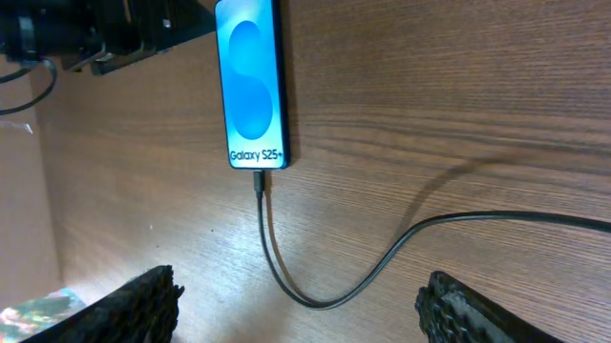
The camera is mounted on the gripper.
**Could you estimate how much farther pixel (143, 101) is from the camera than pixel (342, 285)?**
14.8 cm

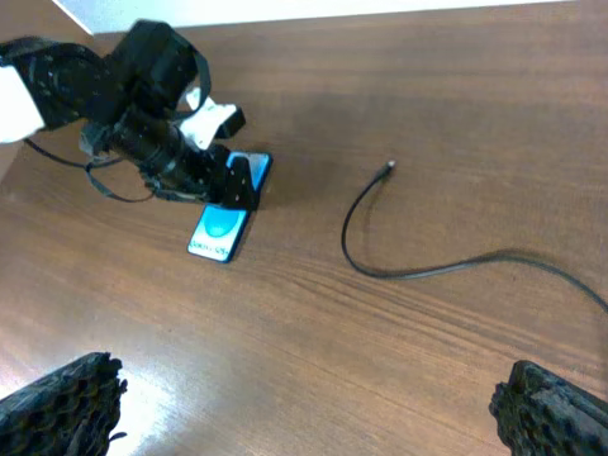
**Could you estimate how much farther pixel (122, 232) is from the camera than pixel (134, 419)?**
14.8 cm

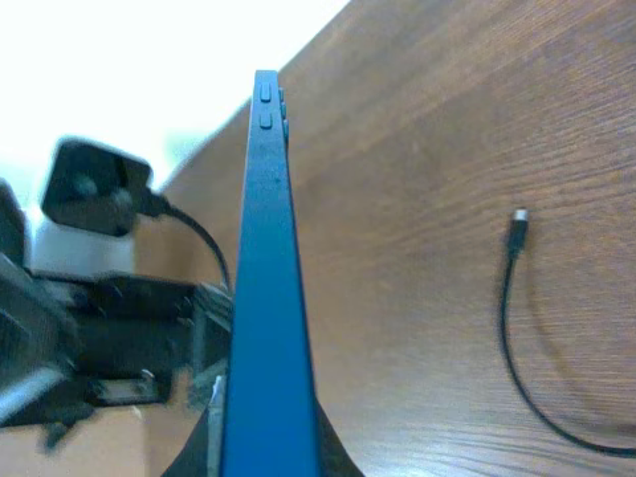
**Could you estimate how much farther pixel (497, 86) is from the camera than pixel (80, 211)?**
10.4 cm

